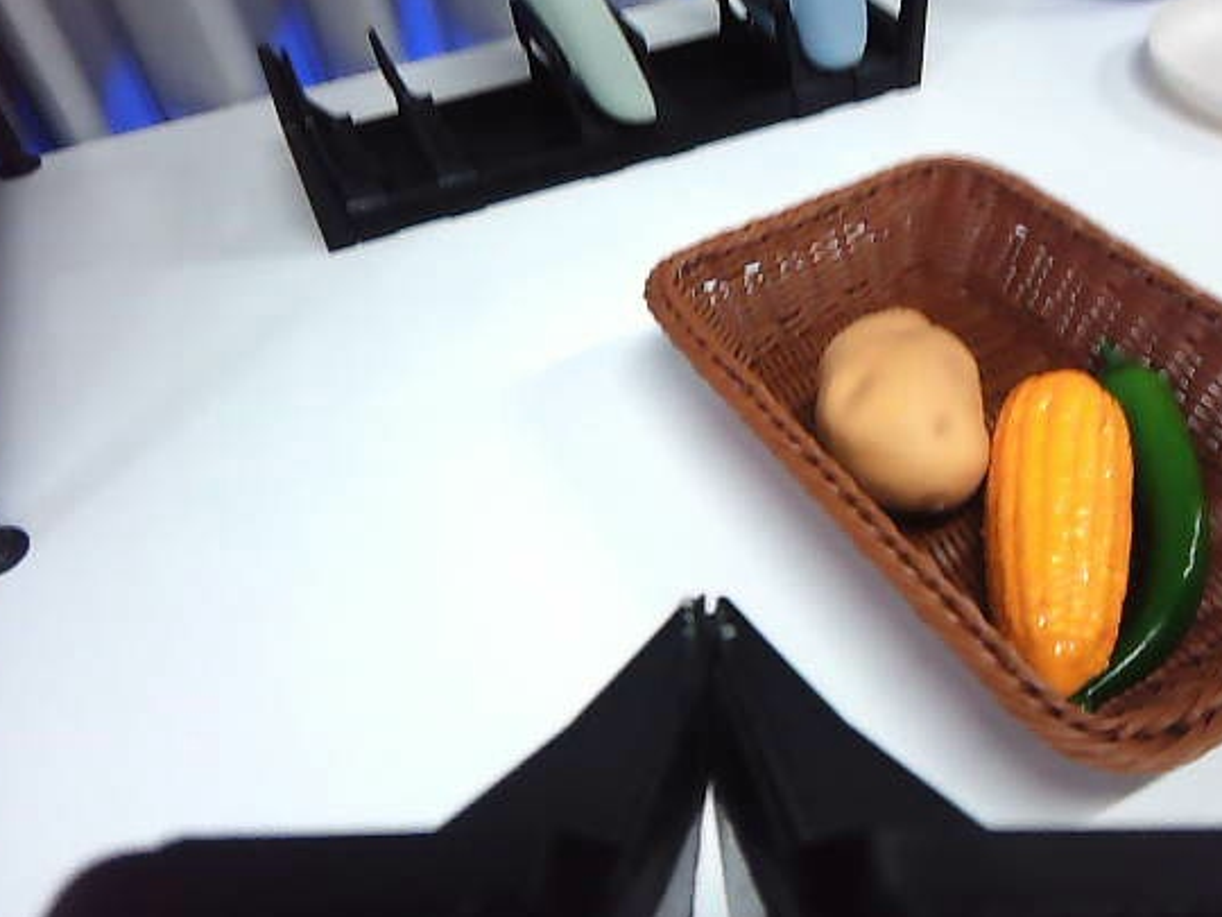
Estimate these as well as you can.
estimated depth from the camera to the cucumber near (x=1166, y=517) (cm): 38
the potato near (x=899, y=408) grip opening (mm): 64
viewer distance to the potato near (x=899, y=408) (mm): 380
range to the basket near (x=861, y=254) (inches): 20
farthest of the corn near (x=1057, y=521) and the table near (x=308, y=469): table
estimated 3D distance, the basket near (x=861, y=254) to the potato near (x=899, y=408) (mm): 152
